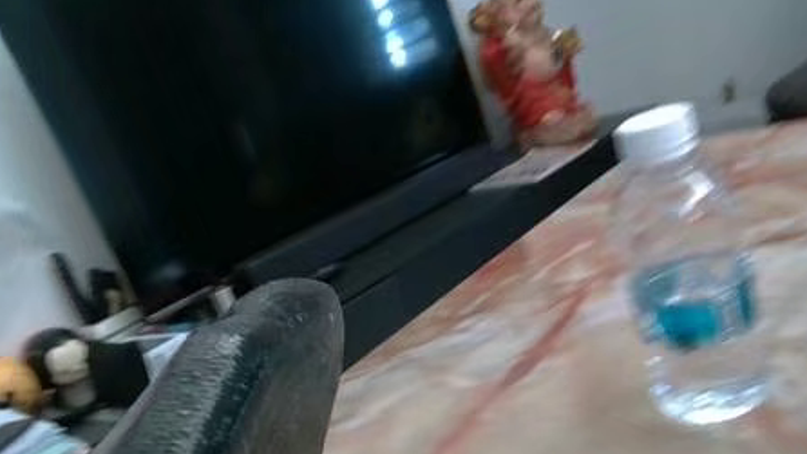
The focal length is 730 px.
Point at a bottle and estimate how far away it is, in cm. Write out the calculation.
Position in the image: (679, 232)
Edges: (650, 110), (722, 421)
Size in pixels = sqrt((722 - 650)^2 + (421 - 110)^2) = 319 px
Physical size ≈ 13.5 cm
Depth = focal length * physical size / size in pixels = 730 * 13.5 / 319 = 30.9 cm
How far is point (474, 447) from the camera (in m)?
0.368
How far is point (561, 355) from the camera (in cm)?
42.9
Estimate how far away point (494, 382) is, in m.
0.425
